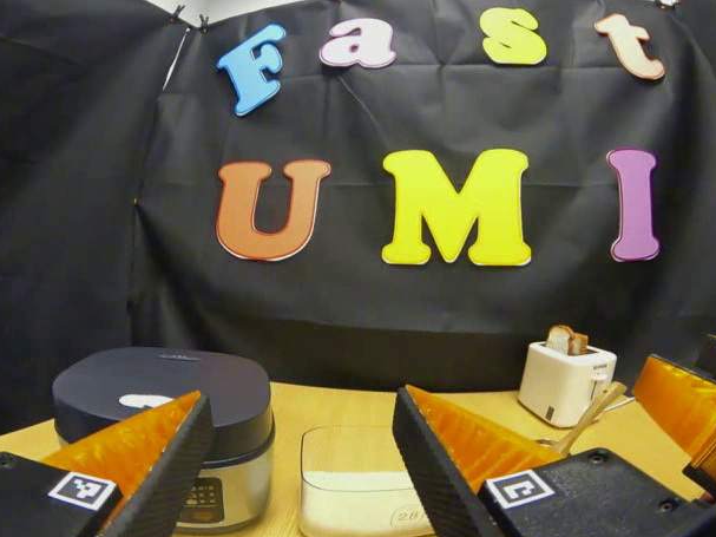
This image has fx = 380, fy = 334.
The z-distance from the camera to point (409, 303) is 81.8 cm.
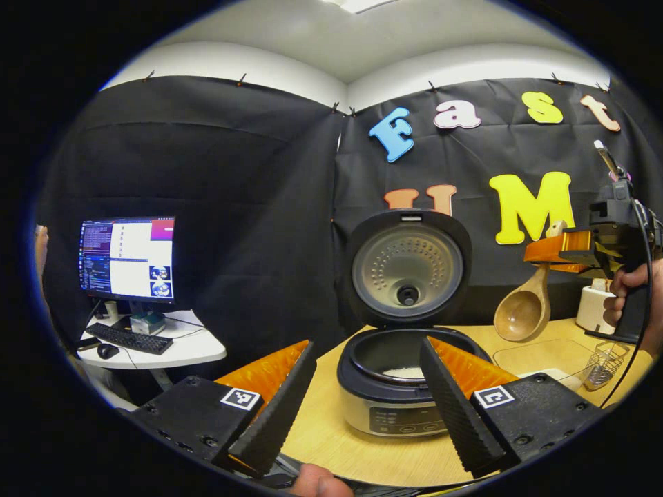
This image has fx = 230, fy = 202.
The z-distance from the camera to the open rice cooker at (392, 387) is 20.3 cm.
